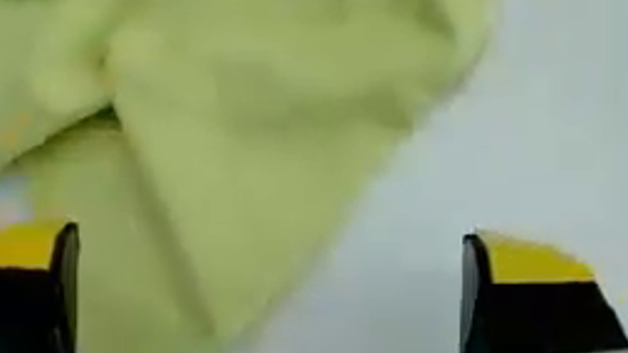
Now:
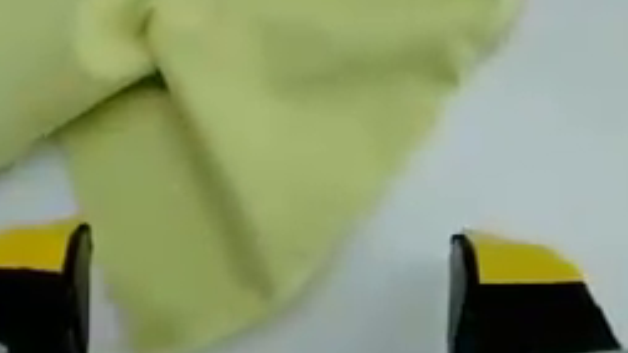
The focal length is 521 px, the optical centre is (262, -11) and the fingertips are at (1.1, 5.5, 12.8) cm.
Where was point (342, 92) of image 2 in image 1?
[291, 137]
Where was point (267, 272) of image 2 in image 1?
[210, 315]
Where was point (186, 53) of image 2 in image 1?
[138, 91]
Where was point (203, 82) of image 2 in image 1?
[153, 122]
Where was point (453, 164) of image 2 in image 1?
[401, 213]
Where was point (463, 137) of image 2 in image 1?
[417, 183]
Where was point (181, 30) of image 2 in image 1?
[135, 68]
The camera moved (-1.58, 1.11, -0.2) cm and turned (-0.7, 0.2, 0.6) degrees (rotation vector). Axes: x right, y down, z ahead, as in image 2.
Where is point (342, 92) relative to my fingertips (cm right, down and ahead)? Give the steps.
Same point in image 1: (291, 137)
Lens distortion: small
Corrected for the turn = (291, 137) rotated by (0.7, -0.2, -0.6) degrees = (291, 130)
Parallax in x = 291 - 342 = -51 px
Pixels from centre = 291 - 262 = 29 px
Depth = (focal length * move right - pixels from centre * move ahead) / parallax = (521 * (-1.58) - 29 * (-0.2)) / (-51) = (-823.18 - (-5.8)) / (-51) = -817.38 / (-51) = 16.0 cm
Right of the camera = (x - centre x) * depth / focal length = (342 - 262) * 16.0 / 521 = 2.5 cm
Down from the camera = (y - centre y) * depth / focal length = (92 - (-11)) * 16.0 / 521 = 3.2 cm
From the fingertips = (right, down, depth) - fingertips = (2.5, 3.2, 16.0) - (1.1, 5.5, 12.8) = (1.4, -2.3, 3.2) cm
Would the fingertips close on that exact spot? no
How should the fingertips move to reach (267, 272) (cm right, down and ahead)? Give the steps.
Same point in image 1: (210, 315)
Lens distortion: too large to triangulate
Depth by eye: about 12.8 cm
Right of the camera: about 0.1 cm
Down from the camera: about 7.8 cm
From the fingertips = (right, down, depth) - fingertips = (0.1, 7.8, 12.8) - (1.1, 5.5, 12.8) = (-1.0, 2.3, 0.0) cm
Would the fingertips close on that exact spot? no
